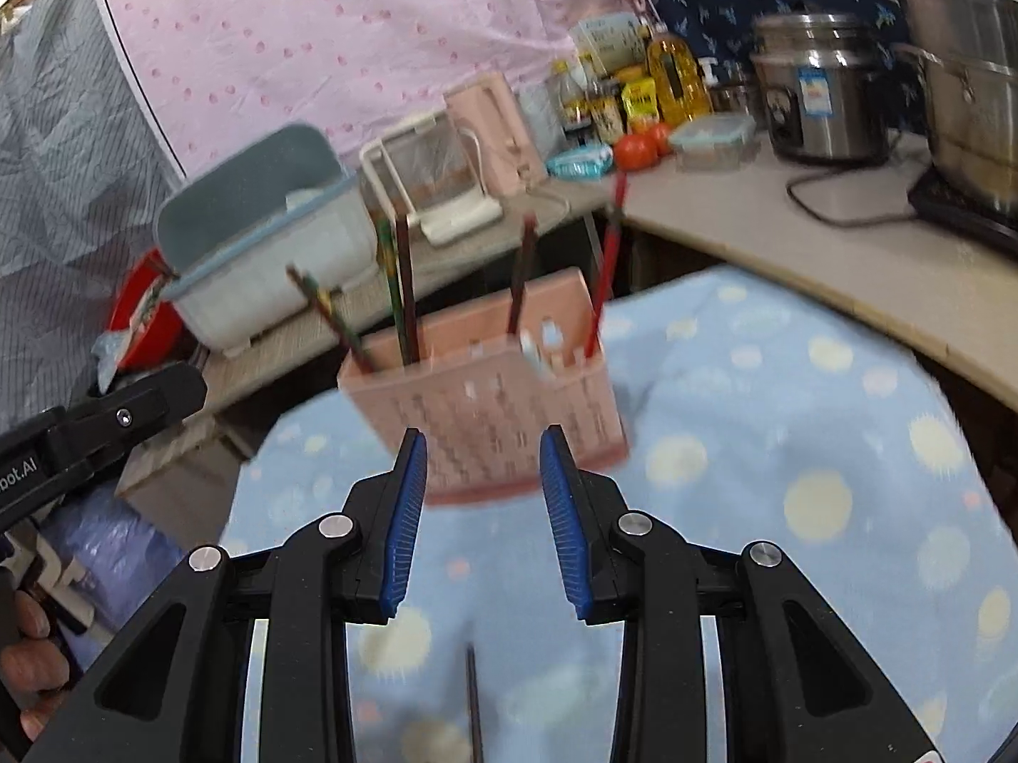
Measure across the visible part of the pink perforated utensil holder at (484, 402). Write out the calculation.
Real size ≈ 15.7 cm
Edges: (453, 308), (512, 494)
Apparent size = sqrt((512 - 453)^2 + (494 - 308)^2) = 195 px
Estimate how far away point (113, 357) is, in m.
0.696
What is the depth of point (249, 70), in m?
0.715
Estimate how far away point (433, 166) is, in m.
0.933
